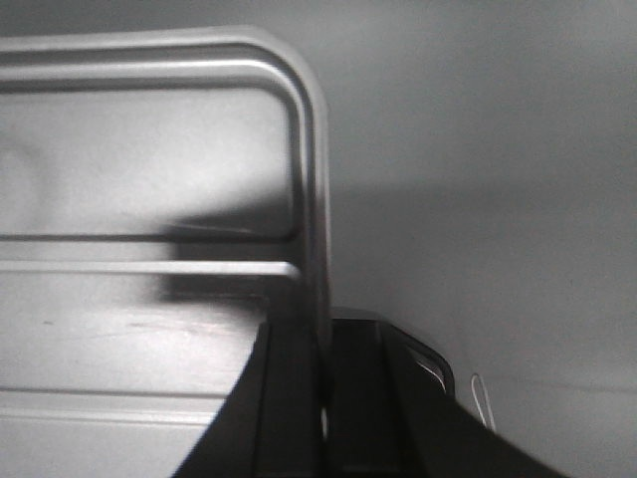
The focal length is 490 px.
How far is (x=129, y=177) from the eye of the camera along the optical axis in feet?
0.434

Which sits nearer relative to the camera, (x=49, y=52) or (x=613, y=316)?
(x=49, y=52)

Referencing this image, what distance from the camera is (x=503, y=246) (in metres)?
0.984

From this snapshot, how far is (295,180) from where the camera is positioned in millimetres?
125

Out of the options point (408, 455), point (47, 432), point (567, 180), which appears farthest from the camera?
point (567, 180)

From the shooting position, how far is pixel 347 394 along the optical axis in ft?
0.298

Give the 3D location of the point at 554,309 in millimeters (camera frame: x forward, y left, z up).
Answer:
(986, -472, -174)

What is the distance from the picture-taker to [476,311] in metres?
0.995

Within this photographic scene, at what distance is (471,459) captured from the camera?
0.067 meters

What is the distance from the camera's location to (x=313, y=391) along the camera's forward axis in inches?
3.41

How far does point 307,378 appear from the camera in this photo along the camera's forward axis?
90 millimetres

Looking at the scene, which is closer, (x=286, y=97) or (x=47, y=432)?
(x=286, y=97)

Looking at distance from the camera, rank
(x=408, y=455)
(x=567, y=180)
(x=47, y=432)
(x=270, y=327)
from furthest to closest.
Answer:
(x=567, y=180) → (x=47, y=432) → (x=270, y=327) → (x=408, y=455)

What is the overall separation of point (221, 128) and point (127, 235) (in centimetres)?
4.0

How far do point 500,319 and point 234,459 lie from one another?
39.70 inches

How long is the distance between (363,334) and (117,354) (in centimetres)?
7.8

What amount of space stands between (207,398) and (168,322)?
2.7 centimetres

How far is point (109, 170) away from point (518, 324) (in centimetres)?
100.1

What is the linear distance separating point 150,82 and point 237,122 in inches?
0.93

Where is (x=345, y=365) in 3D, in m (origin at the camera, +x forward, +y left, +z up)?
(0.099, -0.006, -0.029)

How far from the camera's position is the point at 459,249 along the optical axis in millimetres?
992

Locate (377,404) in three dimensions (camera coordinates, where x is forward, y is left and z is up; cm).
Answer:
(8.8, -1.1, -3.3)
